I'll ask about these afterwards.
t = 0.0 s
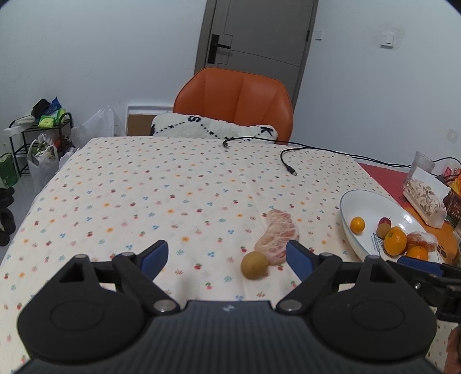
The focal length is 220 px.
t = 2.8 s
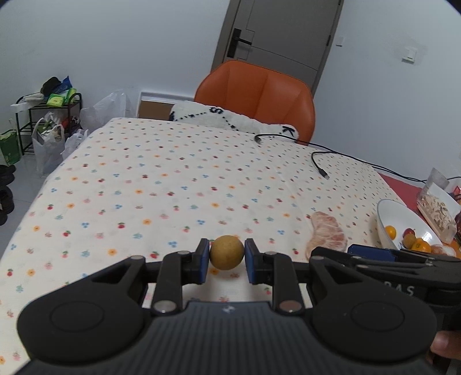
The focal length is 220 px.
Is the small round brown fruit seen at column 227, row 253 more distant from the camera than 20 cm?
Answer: No
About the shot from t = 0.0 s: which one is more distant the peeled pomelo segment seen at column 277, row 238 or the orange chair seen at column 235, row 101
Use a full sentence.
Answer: Checking the peeled pomelo segment seen at column 277, row 238 against the orange chair seen at column 235, row 101, the farther from the camera turns out to be the orange chair.
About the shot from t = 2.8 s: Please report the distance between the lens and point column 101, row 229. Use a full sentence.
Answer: The distance from the camera to point column 101, row 229 is 17.3 cm.
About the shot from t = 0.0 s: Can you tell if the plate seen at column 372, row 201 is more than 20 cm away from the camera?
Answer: Yes
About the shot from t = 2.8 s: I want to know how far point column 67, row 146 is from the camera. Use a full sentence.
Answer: The distance from the camera to point column 67, row 146 comes out to 103.5 cm.
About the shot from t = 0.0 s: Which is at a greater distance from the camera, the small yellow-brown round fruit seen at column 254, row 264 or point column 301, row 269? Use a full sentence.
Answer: In terms of distance to the camera, between the small yellow-brown round fruit seen at column 254, row 264 and point column 301, row 269 the larger belongs to the small yellow-brown round fruit seen at column 254, row 264.
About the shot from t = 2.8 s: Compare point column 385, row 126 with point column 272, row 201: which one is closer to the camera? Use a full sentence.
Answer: Of the two, point column 385, row 126 and point column 272, row 201, the one nearest the camera is point column 272, row 201.
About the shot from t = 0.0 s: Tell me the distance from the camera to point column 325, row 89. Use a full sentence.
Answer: The photo places point column 325, row 89 at a depth of 129.8 cm.
